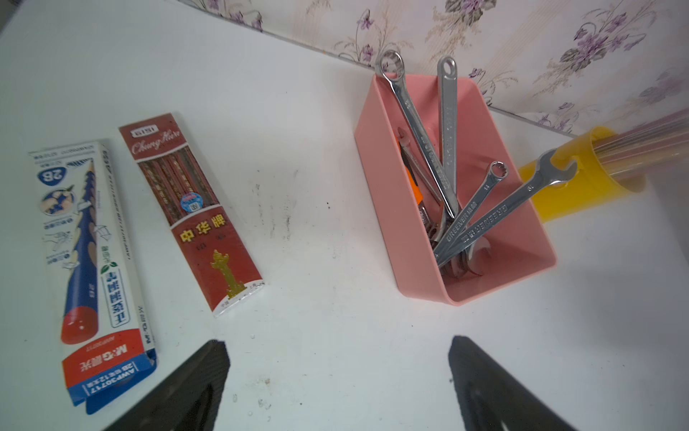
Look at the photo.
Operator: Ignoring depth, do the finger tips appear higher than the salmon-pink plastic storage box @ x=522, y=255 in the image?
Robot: No.
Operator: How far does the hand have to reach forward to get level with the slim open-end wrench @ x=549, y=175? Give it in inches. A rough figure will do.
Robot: 8 in.
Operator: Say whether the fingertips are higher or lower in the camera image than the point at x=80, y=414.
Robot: Higher.
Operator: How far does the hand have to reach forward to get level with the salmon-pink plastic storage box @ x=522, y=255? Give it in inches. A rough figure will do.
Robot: 7 in.
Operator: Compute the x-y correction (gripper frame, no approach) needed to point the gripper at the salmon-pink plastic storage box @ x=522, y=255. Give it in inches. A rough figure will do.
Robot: Right: 8 in, down: 3 in.
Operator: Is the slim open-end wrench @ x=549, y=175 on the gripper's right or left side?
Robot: Right.
